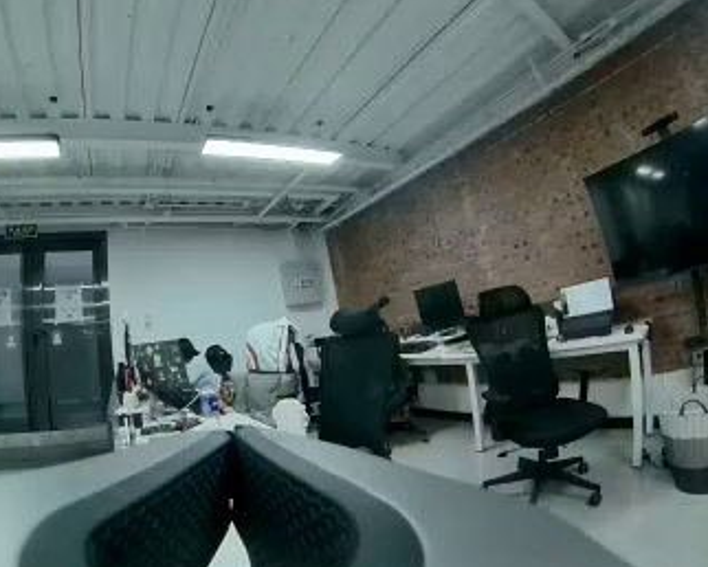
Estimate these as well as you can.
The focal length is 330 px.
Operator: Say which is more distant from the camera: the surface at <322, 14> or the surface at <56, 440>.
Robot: Between the surface at <322, 14> and the surface at <56, 440>, the greater distance from the camera belongs to the surface at <56, 440>.
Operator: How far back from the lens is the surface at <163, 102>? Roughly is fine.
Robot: Looking through the camera, the surface at <163, 102> is about 6 ft away.
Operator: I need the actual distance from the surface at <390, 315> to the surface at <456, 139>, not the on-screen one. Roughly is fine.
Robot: Measured in 3D, the distance from the surface at <390, 315> to the surface at <456, 139> is 7 ft.
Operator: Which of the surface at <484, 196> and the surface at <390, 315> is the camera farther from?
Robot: Between the surface at <390, 315> and the surface at <484, 196>, the one that lies farther from the camera is the surface at <390, 315>.
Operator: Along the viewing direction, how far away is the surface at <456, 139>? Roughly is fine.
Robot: Looking through the camera, the surface at <456, 139> is about 10 ft away.
